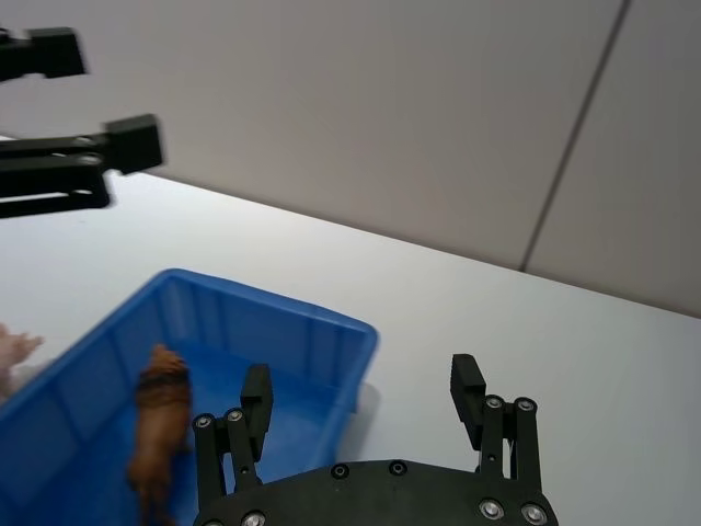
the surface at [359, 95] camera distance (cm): 46.8
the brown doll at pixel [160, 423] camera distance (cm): 25.2
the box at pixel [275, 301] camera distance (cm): 32.0
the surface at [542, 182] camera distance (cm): 45.1
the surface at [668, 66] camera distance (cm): 36.5
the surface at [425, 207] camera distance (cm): 51.3
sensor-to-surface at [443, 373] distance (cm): 37.3
